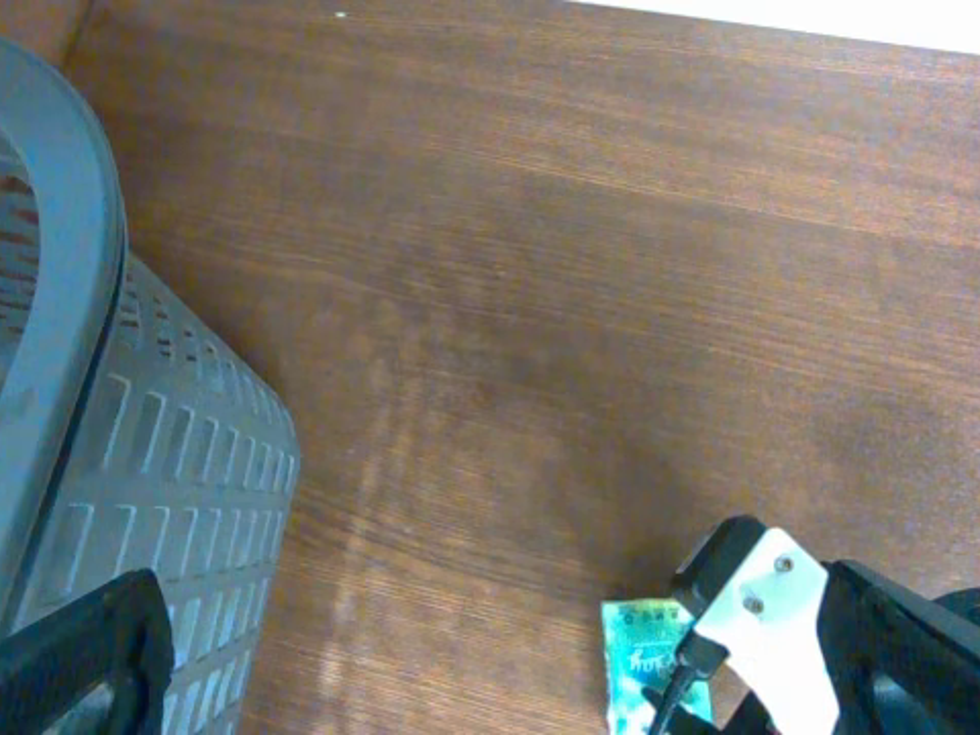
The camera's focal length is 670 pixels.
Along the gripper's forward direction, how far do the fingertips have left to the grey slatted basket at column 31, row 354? That'd be 6.6 cm.
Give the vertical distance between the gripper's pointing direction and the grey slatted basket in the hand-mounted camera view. Jog 0.9 cm up.
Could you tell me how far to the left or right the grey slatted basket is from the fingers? Roughly 10.7 cm left.
